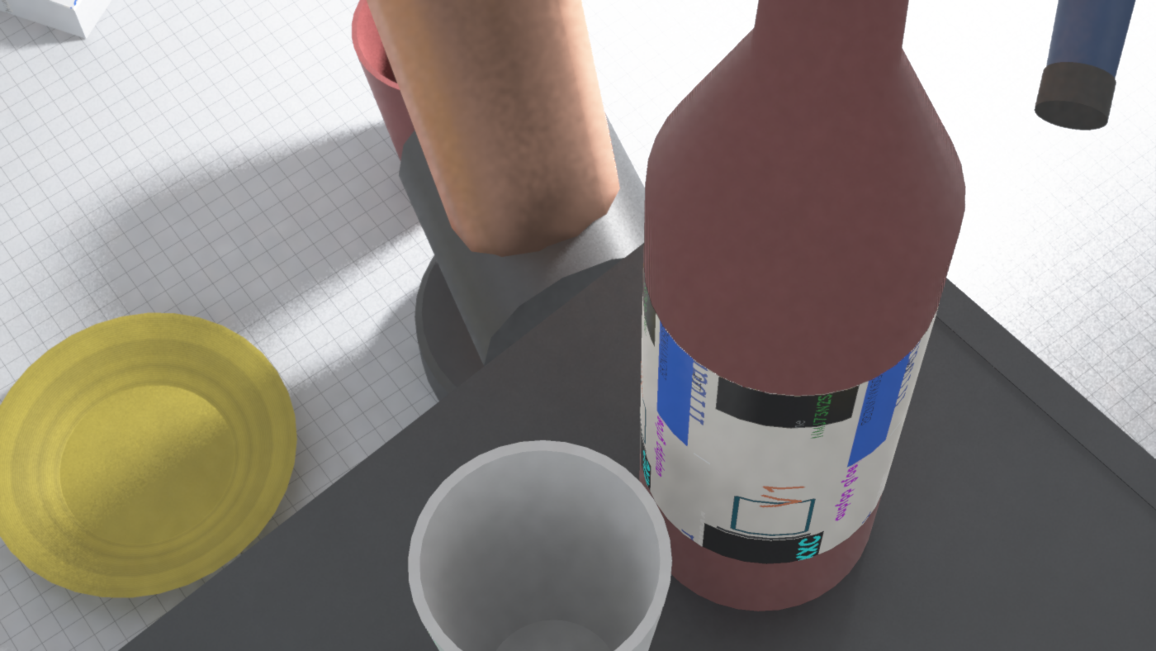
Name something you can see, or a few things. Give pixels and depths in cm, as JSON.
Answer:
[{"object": "plate", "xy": [143, 454], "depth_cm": 95.5}]

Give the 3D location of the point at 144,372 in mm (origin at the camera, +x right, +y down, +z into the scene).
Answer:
(-227, 24, 974)

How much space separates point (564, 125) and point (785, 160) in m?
0.36

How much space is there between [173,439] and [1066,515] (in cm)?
51.2

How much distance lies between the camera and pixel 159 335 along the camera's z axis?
38.39 inches

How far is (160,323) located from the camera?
97.5cm

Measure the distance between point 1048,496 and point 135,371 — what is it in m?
0.54

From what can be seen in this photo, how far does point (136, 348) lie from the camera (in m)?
0.97

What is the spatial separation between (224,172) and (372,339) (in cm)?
14.0

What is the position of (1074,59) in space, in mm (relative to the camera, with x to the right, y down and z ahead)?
(201, -108, 752)

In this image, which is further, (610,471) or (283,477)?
(283,477)

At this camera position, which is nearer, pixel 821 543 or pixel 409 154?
pixel 821 543

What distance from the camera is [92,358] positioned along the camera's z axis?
3.187ft

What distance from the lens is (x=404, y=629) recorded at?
586 mm

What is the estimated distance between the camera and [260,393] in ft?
3.14

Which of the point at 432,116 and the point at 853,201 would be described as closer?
the point at 853,201

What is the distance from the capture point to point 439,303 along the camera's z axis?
95.9cm

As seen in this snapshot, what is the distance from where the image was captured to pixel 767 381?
451 mm
